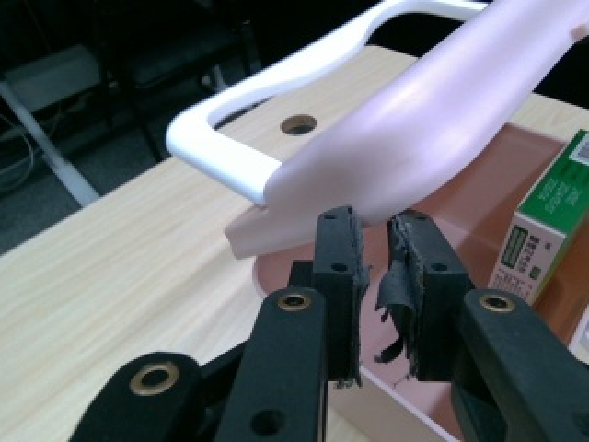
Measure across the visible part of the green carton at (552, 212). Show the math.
Actual size ≈ 3.0 cm
Endpoints: (525, 197), (577, 227)
Size in the image = √((577 − 525)² + (227 − 197)²) = 60 px
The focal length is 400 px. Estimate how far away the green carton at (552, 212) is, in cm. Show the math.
Depth = focal length × actual size / size in the image = 400 × 3.0 / 60 = 20.0 cm
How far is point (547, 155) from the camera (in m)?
0.29
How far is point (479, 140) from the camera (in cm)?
12.1
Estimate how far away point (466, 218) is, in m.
0.38
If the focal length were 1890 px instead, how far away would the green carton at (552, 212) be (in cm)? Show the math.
Depth = focal length × actual size / size in the image = 1890 × 3.0 / 60 = 94.5 cm
